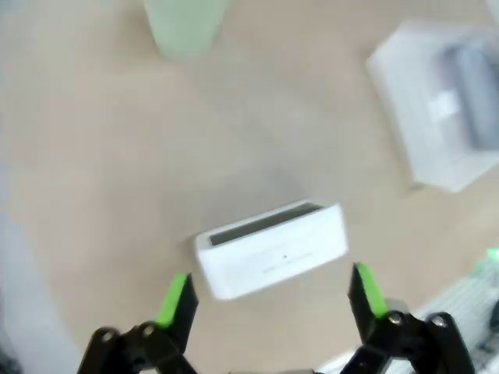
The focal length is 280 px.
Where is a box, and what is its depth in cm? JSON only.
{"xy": [272, 248], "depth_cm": 23.3}
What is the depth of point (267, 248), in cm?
23.2
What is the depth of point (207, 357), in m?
0.300
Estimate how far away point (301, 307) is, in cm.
32.0
